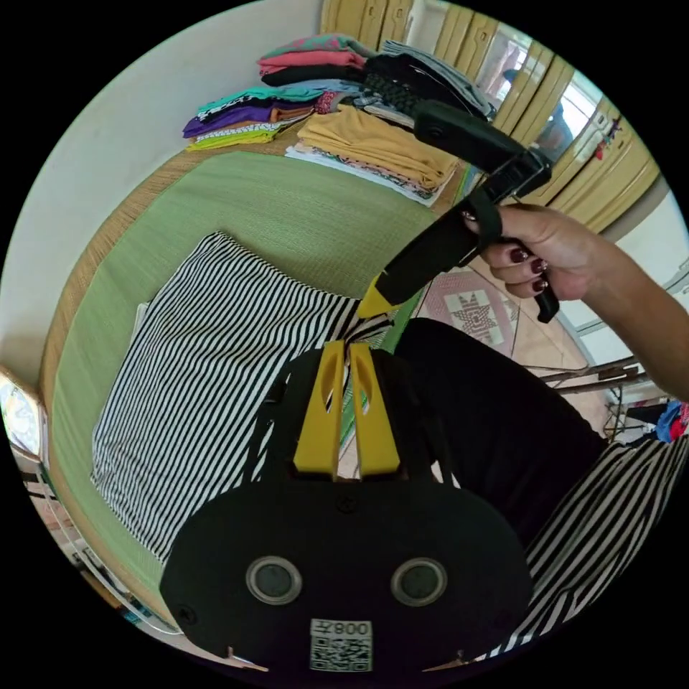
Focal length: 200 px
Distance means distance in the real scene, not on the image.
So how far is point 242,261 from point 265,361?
~0.134 m

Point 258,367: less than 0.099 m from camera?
no

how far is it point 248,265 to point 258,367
~0.127 m

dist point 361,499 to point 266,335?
~0.179 m

